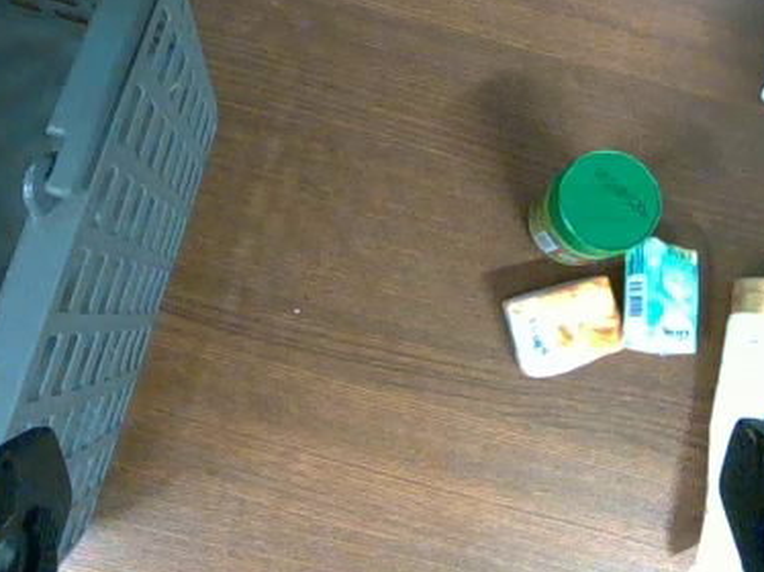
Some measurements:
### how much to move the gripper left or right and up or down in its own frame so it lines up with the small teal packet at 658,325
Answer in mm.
177 to the right; 189 down

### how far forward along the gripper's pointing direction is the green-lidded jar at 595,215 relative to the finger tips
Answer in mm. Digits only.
310

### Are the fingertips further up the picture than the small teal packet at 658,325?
no

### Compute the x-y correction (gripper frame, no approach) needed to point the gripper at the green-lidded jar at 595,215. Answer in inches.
4.8 to the right; 4.2 down

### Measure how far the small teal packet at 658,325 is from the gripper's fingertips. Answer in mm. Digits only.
402

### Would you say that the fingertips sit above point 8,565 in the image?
yes

